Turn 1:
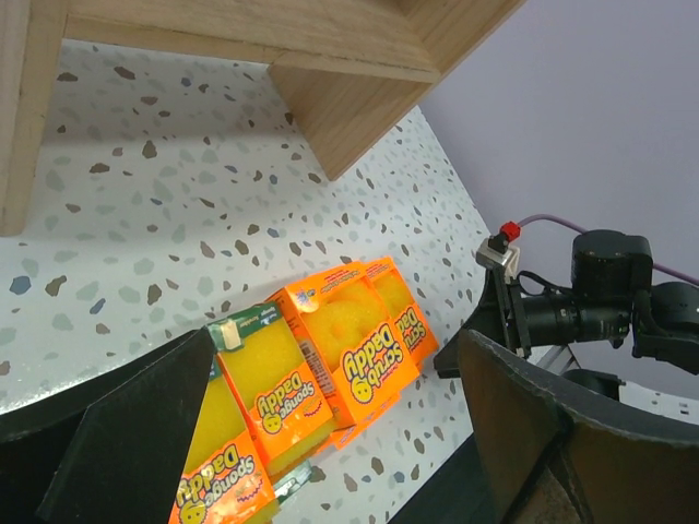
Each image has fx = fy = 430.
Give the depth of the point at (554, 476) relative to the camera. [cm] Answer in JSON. {"estimate_cm": 7.9}
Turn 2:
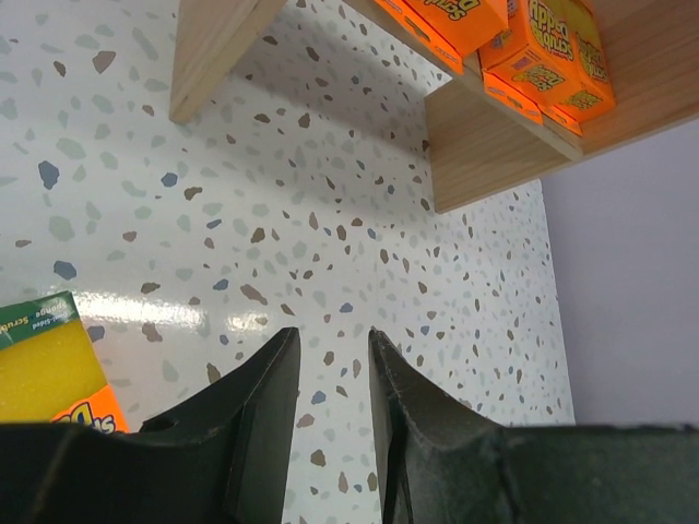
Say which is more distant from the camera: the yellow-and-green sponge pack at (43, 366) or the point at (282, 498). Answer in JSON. {"estimate": "yellow-and-green sponge pack at (43, 366)"}
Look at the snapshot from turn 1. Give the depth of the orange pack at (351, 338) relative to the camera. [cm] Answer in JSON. {"estimate_cm": 39.1}
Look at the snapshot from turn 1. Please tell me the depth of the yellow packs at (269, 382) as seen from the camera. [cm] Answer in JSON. {"estimate_cm": 33.9}
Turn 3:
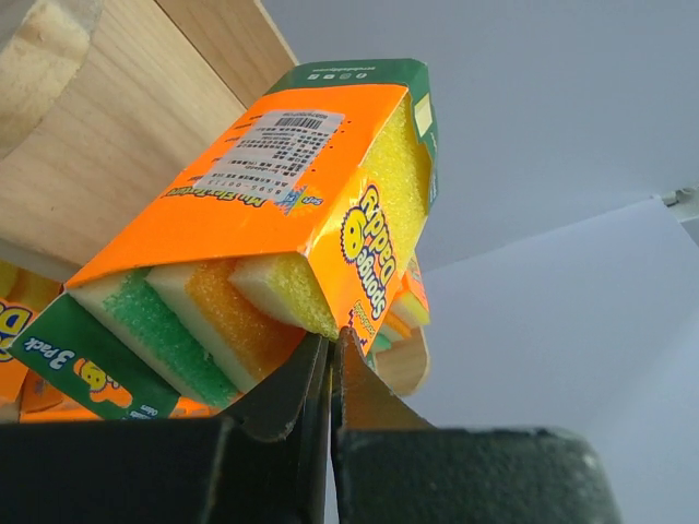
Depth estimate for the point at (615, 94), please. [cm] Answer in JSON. {"estimate_cm": 60.9}
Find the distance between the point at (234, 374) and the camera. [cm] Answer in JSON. {"estimate_cm": 13.9}
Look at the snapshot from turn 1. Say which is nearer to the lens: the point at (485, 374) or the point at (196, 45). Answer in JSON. {"estimate": "point at (485, 374)"}
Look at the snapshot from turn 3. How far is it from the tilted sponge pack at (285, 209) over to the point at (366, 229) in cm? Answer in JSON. {"estimate_cm": 3.0}
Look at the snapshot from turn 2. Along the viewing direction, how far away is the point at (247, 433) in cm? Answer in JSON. {"estimate_cm": 7.4}
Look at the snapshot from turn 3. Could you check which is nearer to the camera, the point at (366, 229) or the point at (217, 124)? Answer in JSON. {"estimate": "point at (366, 229)"}
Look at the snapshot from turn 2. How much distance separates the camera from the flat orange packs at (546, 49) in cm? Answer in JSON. {"estimate_cm": 34.4}
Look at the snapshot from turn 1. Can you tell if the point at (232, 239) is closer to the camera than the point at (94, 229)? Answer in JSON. {"estimate": false}
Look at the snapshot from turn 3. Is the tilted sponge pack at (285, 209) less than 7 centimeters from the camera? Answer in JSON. {"estimate": false}
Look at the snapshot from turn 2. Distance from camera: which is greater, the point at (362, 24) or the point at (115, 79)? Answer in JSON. {"estimate": "point at (362, 24)"}
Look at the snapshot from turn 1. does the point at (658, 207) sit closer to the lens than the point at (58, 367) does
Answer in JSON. {"estimate": false}
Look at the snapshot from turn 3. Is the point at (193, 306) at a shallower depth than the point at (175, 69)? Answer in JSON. {"estimate": true}
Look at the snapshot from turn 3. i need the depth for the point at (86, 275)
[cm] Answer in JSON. {"estimate_cm": 11.7}
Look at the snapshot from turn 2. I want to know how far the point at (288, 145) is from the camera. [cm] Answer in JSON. {"estimate_cm": 47.3}
